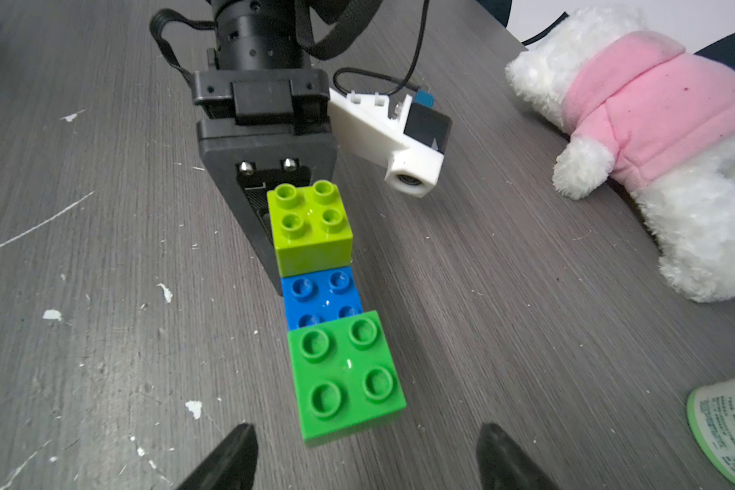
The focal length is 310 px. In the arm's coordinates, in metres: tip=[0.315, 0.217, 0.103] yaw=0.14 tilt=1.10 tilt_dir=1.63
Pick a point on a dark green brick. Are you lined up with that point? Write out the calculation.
Dark green brick: at (346, 375)
Spot straight below the gripper: (378, 437)
Gap right in the picture ≈ -0.012 m
Gap up in the picture ≈ 0.014 m
Picture right, in the arm's axes = (cos(yaw), sin(yaw)) = (cos(0.14), sin(0.14)) = (0.990, 0.140)
Picture up, in the arm's axes = (-sin(yaw), cos(yaw)) = (-0.140, 0.990)
Move = gap right * picture right + gap up * picture up = -0.012 * (0.990, 0.140) + 0.014 * (-0.140, 0.990) = (-0.014, 0.012) m
New position = tip + move = (0.315, 0.217) + (-0.014, 0.012) = (0.301, 0.229) m
Distance to move = sqrt((-0.014)^2 + 0.012^2) = 0.018 m
Lined up (within 0.02 m)? 0.018 < 0.02, so yes
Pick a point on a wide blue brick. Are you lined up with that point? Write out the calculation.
Wide blue brick: at (323, 295)
Spot straight below the gripper: (378, 437)
Gap right in the picture ≈ -0.023 m
Gap up in the picture ≈ 0.050 m
Picture right, in the arm's axes = (cos(yaw), sin(yaw)) = (cos(0.14), sin(0.14)) = (0.990, 0.140)
Picture up, in the arm's axes = (-sin(yaw), cos(yaw)) = (-0.140, 0.990)
Move = gap right * picture right + gap up * picture up = -0.023 * (0.990, 0.140) + 0.050 * (-0.140, 0.990) = (-0.030, 0.046) m
New position = tip + move = (0.315, 0.217) + (-0.030, 0.046) = (0.285, 0.263) m
Distance to move = sqrt((-0.030)^2 + 0.046^2) = 0.055 m
Lined up (within 0.02 m)? 0.055 >= 0.02, so no
